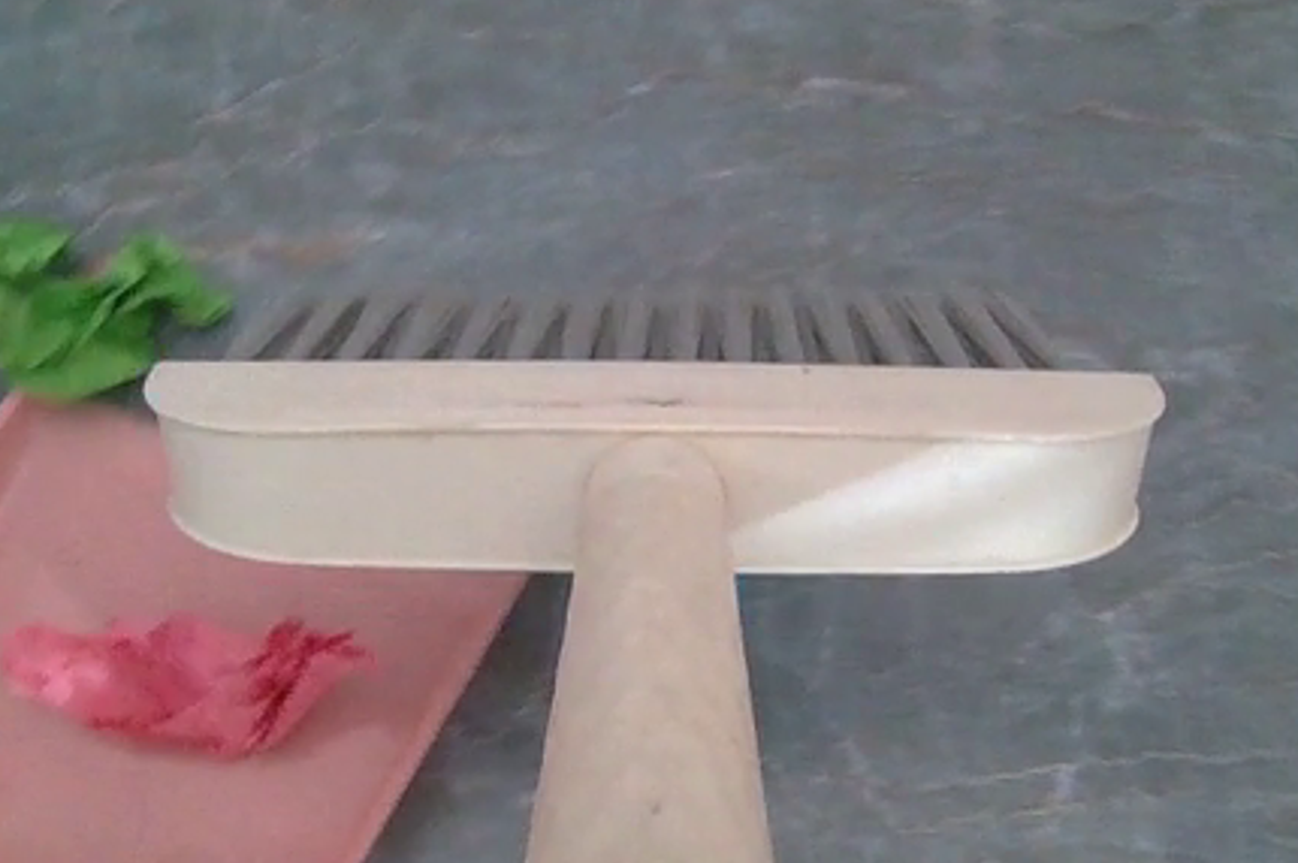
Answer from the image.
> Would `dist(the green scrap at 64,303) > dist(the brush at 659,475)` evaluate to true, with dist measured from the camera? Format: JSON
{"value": "yes"}
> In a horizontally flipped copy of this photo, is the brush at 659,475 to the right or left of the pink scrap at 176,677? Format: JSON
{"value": "left"}
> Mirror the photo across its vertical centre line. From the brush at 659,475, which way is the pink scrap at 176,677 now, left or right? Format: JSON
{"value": "right"}
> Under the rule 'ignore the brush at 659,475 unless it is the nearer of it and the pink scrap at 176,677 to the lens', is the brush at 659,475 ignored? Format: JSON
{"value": "no"}
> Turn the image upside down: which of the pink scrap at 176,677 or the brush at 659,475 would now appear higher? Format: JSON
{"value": "the pink scrap"}
